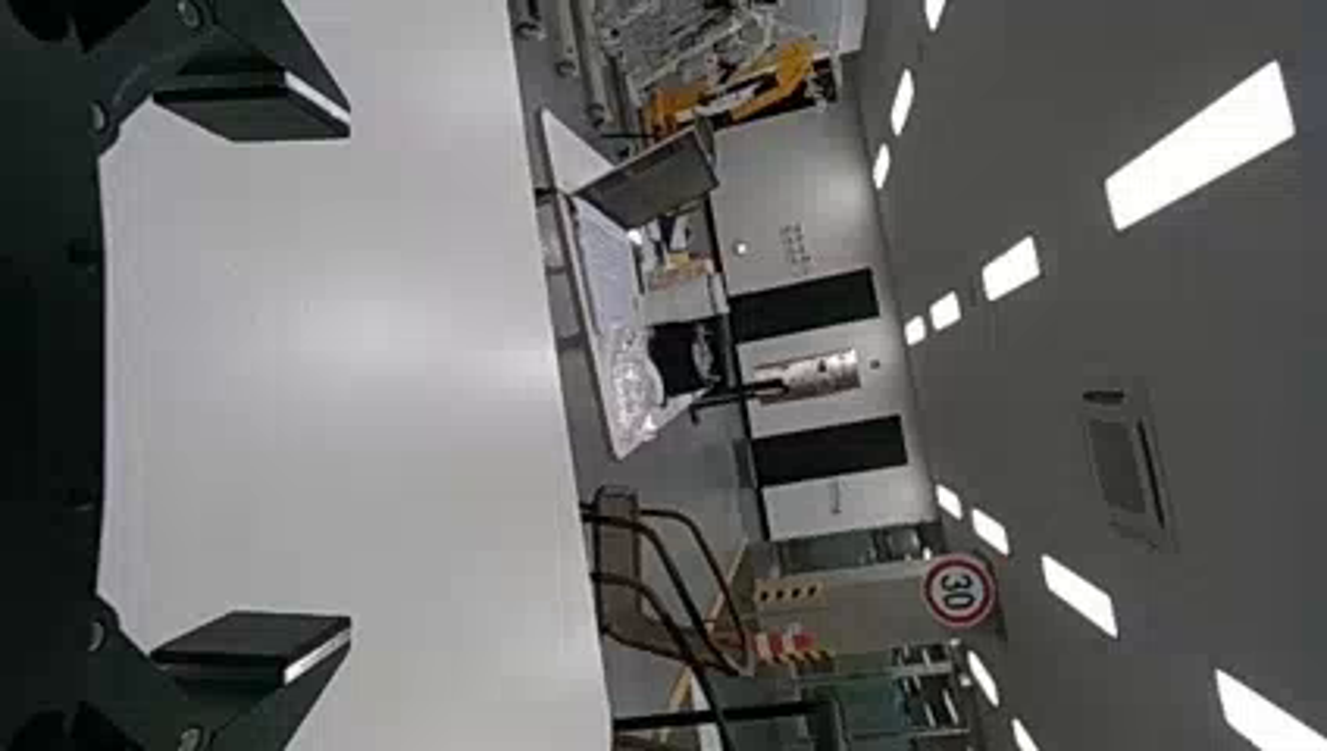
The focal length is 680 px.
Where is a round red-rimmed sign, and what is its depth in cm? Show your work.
Location: (956, 586)
Edge pixels: (959, 555), (959, 627)
Apparent size = 627 - 555 = 72 px
Physical size ≈ 47.9 cm
Distance from the camera = focal length · physical size / apparent size = 680 · 47.9 / 72 = 452.4 cm
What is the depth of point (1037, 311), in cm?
469.0
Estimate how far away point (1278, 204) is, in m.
2.310
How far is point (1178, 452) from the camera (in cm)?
321.0
